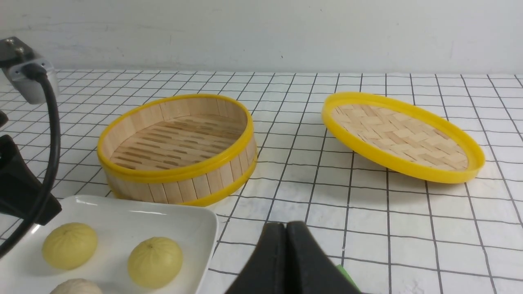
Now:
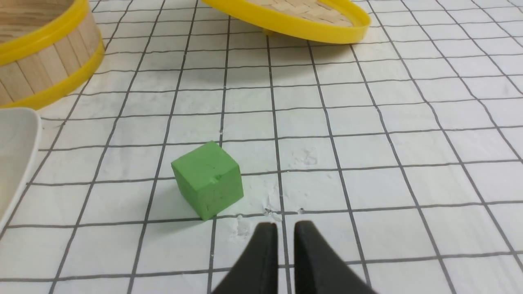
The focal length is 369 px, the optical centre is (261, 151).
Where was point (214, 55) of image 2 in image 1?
[340, 172]
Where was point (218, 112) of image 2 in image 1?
[341, 229]
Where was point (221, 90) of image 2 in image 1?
[345, 207]
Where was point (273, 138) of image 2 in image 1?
[387, 263]
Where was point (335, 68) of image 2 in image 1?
[447, 201]
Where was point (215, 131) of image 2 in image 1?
[338, 247]
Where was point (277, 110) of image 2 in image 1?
[391, 235]
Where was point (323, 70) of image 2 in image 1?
[436, 201]
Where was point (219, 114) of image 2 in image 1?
[342, 231]
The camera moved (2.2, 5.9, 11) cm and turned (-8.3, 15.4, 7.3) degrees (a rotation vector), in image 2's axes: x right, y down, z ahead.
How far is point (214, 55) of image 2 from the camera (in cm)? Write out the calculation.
In image 1: (340, 172)
Lens distortion: small
Without the rotation = (340, 172) rotated by (8.3, -15.4, -7.3) degrees = (238, 115)
Disparity in y = 115 - 55 = 60 px
Pixels from centre = 115 - 151 = -36 px
Depth = (focal length * move down - pixels from centre * move ahead) / disparity = (369 * 5.9 - (-36) * 11) / 60 = (2177.1 - (-396)) / 60 = 2573.1 / 60 = 42.9 cm
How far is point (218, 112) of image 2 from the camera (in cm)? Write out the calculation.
In image 1: (341, 229)
Lens distortion: small
Without the rotation = (341, 229) rotated by (8.3, -15.4, -7.3) degrees = (246, 169)
Disparity in y = 169 - 112 = 57 px
Pixels from centre = 169 - 151 = 18 px
Depth = (focal length * move down - pixels from centre * move ahead) / disparity = (369 * 5.9 - 18 * 11) / 57 = (2177.1 - 198) / 57 = 1979.1 / 57 = 34.7 cm
